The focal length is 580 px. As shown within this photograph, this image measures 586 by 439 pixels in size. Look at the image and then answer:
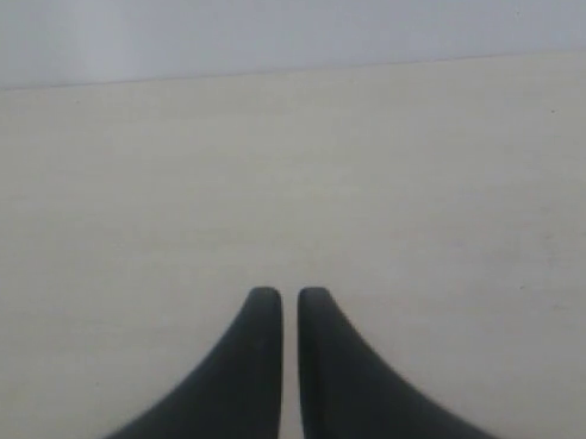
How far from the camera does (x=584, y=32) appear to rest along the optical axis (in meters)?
0.625

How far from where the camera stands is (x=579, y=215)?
1.387ft

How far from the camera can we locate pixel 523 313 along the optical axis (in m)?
0.347

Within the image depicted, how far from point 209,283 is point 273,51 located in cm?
33.0

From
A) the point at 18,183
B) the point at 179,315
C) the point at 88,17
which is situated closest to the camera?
the point at 179,315

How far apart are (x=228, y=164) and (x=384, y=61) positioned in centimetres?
24.8

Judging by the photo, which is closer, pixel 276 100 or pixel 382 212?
pixel 382 212

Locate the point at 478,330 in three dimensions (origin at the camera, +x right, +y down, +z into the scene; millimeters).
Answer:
(105, 63, 338)

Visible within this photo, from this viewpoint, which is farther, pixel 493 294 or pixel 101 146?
pixel 101 146

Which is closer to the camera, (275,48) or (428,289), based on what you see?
(428,289)

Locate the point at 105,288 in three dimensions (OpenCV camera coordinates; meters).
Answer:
(-0.120, 0.044, 0.379)

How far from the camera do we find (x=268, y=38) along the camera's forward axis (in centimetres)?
61.2

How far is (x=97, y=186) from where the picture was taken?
474mm

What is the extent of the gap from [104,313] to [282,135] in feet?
0.779

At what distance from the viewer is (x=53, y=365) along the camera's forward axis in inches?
13.03

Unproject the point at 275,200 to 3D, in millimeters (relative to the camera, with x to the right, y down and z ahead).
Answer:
(-13, -15, 446)

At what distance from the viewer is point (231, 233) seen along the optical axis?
41.7 cm

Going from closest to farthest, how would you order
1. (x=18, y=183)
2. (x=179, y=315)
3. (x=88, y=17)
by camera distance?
(x=179, y=315) < (x=18, y=183) < (x=88, y=17)

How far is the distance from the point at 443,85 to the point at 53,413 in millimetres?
463

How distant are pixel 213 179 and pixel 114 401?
8.23 inches

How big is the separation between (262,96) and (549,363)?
1.237 feet

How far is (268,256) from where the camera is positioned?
15.58 inches

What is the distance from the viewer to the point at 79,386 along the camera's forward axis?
0.319 m
